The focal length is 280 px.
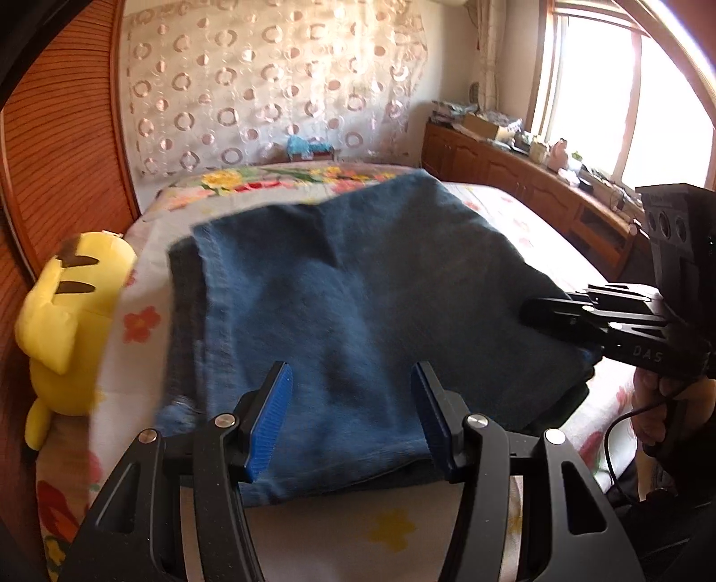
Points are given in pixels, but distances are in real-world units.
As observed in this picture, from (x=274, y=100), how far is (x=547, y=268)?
1911 mm

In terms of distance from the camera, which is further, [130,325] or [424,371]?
[130,325]

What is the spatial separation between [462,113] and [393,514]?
2.194 meters

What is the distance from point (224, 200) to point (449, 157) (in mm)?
1863

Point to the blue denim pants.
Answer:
(349, 295)

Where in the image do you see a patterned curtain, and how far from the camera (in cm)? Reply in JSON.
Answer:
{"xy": [268, 80], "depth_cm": 134.1}

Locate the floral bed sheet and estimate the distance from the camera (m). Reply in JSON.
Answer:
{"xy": [394, 532], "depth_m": 0.104}

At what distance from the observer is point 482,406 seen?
0.459 feet

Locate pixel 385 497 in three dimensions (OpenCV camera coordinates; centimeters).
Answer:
(1.8, 10.6, 12.3)

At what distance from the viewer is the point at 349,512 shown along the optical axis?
0.115 metres

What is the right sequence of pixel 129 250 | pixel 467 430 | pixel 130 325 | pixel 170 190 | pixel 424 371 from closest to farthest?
pixel 467 430 < pixel 424 371 < pixel 130 325 < pixel 129 250 < pixel 170 190

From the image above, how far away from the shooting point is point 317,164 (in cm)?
134.4

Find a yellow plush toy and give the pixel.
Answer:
[67, 313]

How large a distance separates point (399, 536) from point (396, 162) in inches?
90.42

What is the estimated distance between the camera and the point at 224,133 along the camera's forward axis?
1.496 m

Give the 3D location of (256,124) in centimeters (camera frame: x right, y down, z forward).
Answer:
(-64.7, -120.9, 153.4)

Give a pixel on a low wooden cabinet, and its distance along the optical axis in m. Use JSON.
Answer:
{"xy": [514, 178], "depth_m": 1.274}

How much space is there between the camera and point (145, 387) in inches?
6.08

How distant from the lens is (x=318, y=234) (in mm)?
203

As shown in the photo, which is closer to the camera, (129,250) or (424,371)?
(424,371)

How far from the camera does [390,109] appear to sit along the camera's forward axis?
169.5cm

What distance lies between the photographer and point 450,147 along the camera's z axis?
5.526 feet
